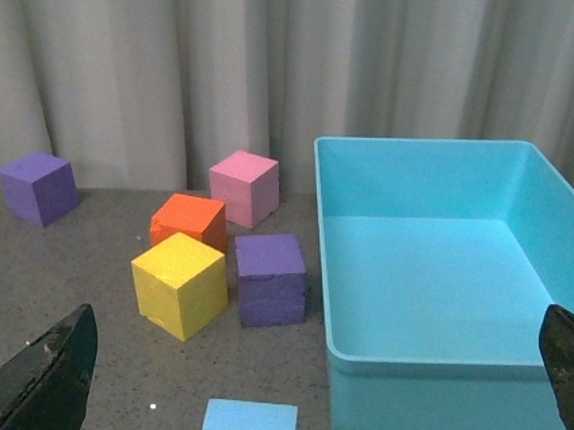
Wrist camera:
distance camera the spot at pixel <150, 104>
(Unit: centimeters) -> 64.0 cm
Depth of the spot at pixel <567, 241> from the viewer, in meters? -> 0.510 m
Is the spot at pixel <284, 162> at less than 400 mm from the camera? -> Nope
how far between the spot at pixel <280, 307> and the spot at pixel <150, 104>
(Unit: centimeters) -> 31.1 cm
